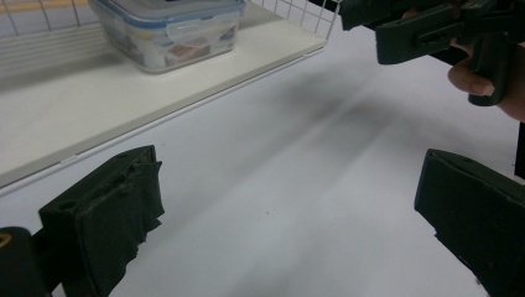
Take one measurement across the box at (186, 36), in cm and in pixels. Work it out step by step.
Actual size ≈ 12.2 cm
Endpoints: (107, 36), (235, 36)
Size in pixels = 235 - 107 = 128 px
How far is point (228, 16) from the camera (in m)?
0.254
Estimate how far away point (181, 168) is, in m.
0.193
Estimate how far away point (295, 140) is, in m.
0.238
